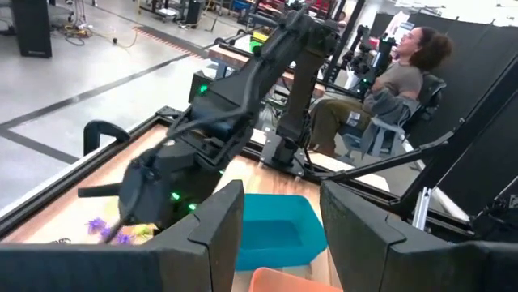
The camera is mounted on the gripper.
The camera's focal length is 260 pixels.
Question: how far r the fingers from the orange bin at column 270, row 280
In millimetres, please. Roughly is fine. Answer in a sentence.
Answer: The orange bin at column 270, row 280 is 324 millimetres away.

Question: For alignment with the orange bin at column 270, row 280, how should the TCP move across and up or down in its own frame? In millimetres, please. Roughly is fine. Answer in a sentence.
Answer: Shift 4 millimetres right and 257 millimetres down.

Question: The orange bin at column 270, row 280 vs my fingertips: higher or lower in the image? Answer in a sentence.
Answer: The orange bin at column 270, row 280 is lower in the image.

